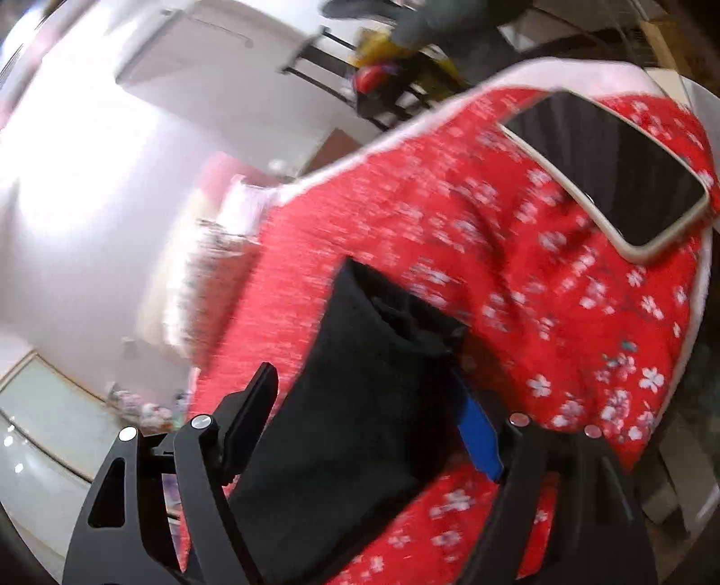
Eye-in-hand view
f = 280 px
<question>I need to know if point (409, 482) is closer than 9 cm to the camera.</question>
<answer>nope</answer>
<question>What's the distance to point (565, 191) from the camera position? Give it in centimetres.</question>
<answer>11.1 cm</answer>
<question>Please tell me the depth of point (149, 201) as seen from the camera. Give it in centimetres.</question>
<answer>153.0 cm</answer>
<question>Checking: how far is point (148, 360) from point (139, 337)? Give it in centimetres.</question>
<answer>20.7 cm</answer>
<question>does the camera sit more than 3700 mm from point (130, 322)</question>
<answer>nope</answer>
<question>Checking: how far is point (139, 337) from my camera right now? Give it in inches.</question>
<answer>66.2 in</answer>
